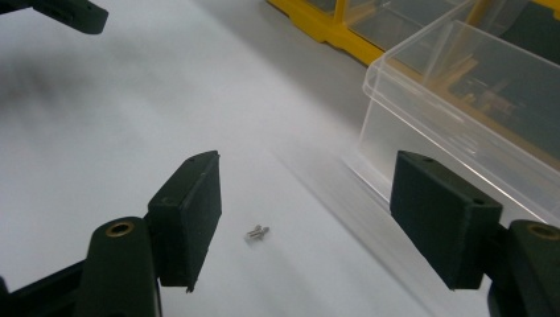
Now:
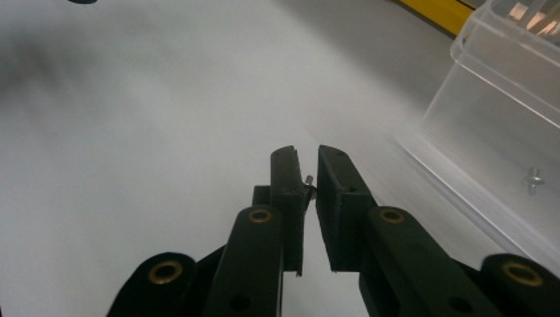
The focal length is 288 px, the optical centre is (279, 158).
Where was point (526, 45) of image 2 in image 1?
[407, 87]
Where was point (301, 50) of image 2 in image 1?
[270, 85]
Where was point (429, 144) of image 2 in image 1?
[369, 164]
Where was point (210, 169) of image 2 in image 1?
hidden
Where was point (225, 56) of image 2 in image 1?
[205, 85]
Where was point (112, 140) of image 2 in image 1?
[99, 151]
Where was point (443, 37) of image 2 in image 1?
hidden
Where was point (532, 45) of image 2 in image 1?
[410, 87]
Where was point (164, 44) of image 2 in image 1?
[152, 72]
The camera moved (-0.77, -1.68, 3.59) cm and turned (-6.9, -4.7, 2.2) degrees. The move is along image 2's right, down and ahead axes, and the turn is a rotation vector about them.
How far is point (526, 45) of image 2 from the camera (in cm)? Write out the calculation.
Match in image 1: (407, 87)
Lens distortion: small
With the camera's turn undone = (407, 87) rotated by (6.9, 4.7, -2.2) degrees = (439, 39)
Parallax in x = 439 - 526 = -87 px
Pixels from centre = 439 - 279 = 160 px
Depth = (focal length · move right - pixels from centre · move ahead) / parallax = (288 · (-0.77) - 160 · 3.59) / (-87) = (-221.76 - 574.4) / (-87) = -796.16 / (-87) = 9.2 cm
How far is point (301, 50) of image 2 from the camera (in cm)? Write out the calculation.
Match in image 1: (270, 85)
Lens distortion: small
With the camera's turn undone = (270, 85) rotated by (6.9, 4.7, -2.2) degrees = (290, 47)
Parallax in x = 290 - 301 = -11 px
Pixels from centre = 290 - 279 = 11 px
Depth = (focal length · move right - pixels from centre · move ahead) / parallax = (288 · (-0.77) - 11 · 3.59) / (-11) = (-221.76 - 39.49) / (-11) = -261.25 / (-11) = 23.8 cm
